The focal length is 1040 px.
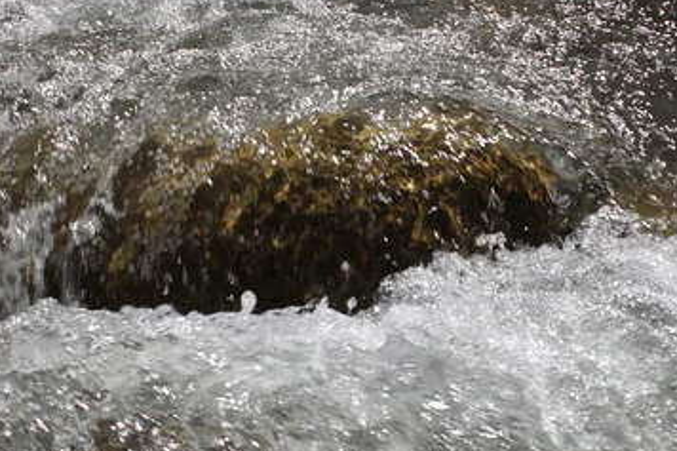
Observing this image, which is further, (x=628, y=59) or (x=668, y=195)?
(x=628, y=59)

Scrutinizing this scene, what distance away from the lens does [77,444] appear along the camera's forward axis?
2927 mm

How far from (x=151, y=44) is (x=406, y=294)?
2.17 metres

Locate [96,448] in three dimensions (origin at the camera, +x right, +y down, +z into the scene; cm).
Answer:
(-68, 62, 291)

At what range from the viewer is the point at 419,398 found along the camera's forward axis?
318 cm

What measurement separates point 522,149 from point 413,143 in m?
0.46

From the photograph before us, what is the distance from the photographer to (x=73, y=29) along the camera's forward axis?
5526mm

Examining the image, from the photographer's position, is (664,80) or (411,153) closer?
(411,153)

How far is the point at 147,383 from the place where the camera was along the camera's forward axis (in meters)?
3.22

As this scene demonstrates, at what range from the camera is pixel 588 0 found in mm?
5758

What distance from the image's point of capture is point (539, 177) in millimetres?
4146

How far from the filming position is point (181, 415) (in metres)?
3.06

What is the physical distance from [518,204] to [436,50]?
1.27 metres

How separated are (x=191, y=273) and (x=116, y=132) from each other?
0.84 m

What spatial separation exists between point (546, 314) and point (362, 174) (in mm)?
903

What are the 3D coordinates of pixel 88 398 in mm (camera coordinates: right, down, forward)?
(-746, 518, 3133)

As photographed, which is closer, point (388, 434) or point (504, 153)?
point (388, 434)

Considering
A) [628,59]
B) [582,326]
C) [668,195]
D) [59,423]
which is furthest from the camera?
[628,59]

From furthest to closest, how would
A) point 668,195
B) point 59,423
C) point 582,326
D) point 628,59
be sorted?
point 628,59
point 668,195
point 582,326
point 59,423

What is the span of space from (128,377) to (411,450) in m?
0.93

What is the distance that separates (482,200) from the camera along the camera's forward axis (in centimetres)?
400

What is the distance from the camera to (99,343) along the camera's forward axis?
351 centimetres

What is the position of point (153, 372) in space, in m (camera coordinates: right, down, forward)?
(-0.58, 0.46, 3.29)
